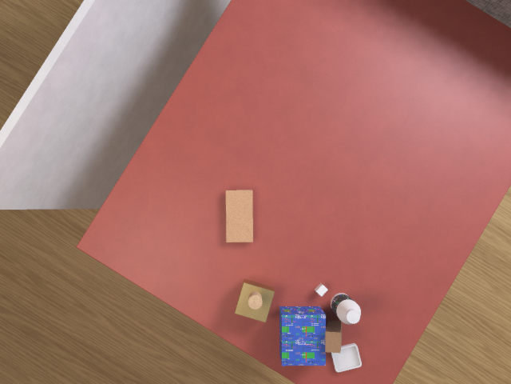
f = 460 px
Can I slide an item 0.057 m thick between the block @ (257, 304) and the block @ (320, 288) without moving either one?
Yes.
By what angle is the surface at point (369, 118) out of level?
0°.
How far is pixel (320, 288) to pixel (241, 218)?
0.260 m.
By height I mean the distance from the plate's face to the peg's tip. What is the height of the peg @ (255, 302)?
0.045 m.
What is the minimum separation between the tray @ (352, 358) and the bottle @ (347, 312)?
0.076 m.
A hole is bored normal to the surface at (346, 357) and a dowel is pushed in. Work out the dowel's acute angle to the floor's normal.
0°.
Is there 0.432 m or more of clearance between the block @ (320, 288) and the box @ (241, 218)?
No.
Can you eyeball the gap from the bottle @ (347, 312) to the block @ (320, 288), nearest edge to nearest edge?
0.028 m.
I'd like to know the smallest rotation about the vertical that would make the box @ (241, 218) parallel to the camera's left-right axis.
89°.
